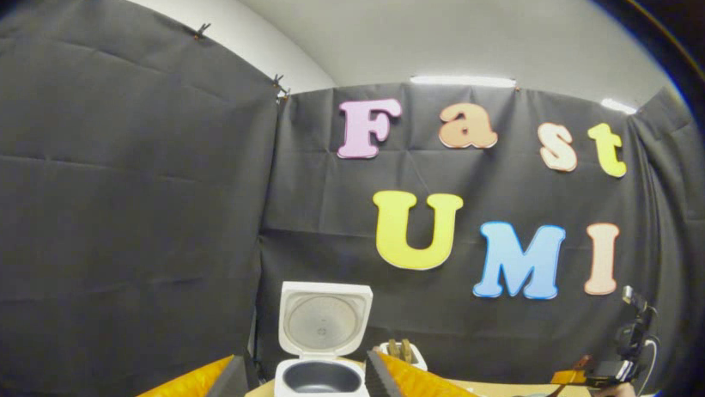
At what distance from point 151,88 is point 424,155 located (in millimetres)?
1147

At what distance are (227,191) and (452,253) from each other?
995 mm

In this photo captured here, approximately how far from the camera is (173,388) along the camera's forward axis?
7.2cm

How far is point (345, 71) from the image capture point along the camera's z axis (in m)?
3.26

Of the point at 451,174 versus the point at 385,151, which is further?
the point at 385,151

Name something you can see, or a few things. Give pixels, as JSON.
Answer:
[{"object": "rice cooker", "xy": [322, 389]}]

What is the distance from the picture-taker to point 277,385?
0.50 m

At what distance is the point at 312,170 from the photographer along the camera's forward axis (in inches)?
52.54

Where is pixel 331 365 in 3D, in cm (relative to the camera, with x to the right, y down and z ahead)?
(-4.6, 57.9, 69.7)

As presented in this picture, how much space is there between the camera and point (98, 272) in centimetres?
53.8

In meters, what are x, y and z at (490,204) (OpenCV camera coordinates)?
(0.566, 0.007, 1.022)

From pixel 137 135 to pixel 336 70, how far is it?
3.08 meters

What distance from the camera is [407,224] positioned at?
1.12 m

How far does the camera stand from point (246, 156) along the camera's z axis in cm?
123.7

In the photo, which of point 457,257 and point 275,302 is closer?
point 457,257

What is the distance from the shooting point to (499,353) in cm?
85.3

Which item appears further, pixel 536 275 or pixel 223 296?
pixel 223 296

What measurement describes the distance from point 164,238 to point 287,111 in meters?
1.06
